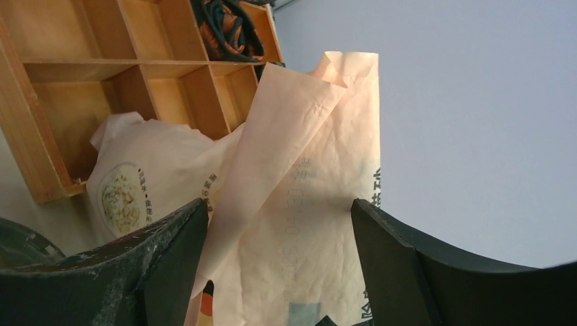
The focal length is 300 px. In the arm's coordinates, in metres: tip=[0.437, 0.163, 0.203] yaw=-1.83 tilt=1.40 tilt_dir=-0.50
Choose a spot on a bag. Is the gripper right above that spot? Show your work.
Bag: pixel (279, 258)
Going straight down, the gripper lands at: (280, 205)
Gap right in the picture ≈ 0.009 m
Gap up in the picture ≈ -0.025 m
Picture right, in the arm's axes = (cos(yaw), sin(yaw)) = (cos(-1.83), sin(-1.83)) = (-0.256, -0.967)
Picture up, in the arm's axes = (-sin(yaw), cos(yaw)) = (0.967, -0.256)
Move = gap right * picture right + gap up * picture up = 0.009 * (-0.256, -0.967) + (-0.025) * (0.967, -0.256) = (-0.026, -0.002) m
Goal = tip + move = (0.437, 0.163) + (-0.026, -0.002) = (0.411, 0.161) m
Length of the move = sqrt((-0.026)^2 + (-0.002)^2) = 0.026 m
Lined up (within 0.02 m)? 0.026 >= 0.02, so no
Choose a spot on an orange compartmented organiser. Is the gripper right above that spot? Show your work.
Orange compartmented organiser: pixel (137, 53)
Going straight down, the gripper lands at: (280, 205)
Gap right in the picture ≈ -0.035 m
Gap up in the picture ≈ 0.143 m
Picture right, in the arm's axes = (cos(yaw), sin(yaw)) = (cos(-1.83), sin(-1.83)) = (-0.256, -0.967)
Picture up, in the arm's axes = (-sin(yaw), cos(yaw)) = (0.967, -0.256)
Move = gap right * picture right + gap up * picture up = -0.035 * (-0.256, -0.967) + 0.143 * (0.967, -0.256) = (0.147, -0.003) m
Goal = tip + move = (0.437, 0.163) + (0.147, -0.003) = (0.584, 0.160) m
Length of the move = sqrt(0.147^2 + (-0.003)^2) = 0.147 m
Lined up (within 0.02 m)? 0.147 >= 0.02, so no
